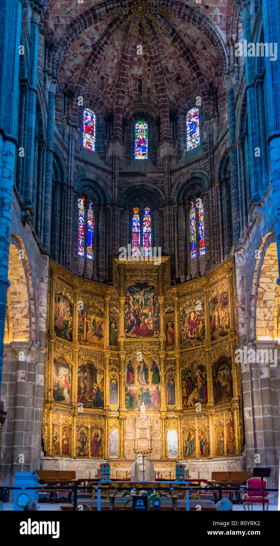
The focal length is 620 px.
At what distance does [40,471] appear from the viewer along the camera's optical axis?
22.6 meters

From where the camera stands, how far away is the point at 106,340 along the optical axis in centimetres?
3092

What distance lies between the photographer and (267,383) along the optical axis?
23.6 m

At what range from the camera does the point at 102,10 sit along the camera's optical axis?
3228 cm

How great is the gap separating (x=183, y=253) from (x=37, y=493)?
21.1 meters

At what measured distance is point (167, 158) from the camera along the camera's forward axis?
35.0m

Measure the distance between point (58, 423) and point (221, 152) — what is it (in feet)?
51.2

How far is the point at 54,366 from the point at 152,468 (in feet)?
32.1

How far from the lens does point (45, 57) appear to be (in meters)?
28.8

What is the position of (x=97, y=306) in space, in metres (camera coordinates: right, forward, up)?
(-2.14, 31.14, -1.68)

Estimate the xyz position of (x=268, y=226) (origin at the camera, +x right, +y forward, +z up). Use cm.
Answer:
(422, 2031, 152)

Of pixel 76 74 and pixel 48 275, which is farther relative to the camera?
pixel 76 74

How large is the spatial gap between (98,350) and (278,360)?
10.0 metres

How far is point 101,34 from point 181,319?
1615 cm

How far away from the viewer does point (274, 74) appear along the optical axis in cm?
1873

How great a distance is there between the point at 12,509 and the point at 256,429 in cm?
1022

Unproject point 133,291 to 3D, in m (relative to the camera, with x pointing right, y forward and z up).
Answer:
(-0.36, 32.31, -0.98)

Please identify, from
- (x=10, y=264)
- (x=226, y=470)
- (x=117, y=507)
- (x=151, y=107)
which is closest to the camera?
(x=117, y=507)

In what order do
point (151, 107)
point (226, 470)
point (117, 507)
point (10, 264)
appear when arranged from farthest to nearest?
point (151, 107), point (226, 470), point (10, 264), point (117, 507)

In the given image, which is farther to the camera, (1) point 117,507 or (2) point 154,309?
(2) point 154,309

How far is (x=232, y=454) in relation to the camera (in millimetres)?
25828

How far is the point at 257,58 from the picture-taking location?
22844 mm
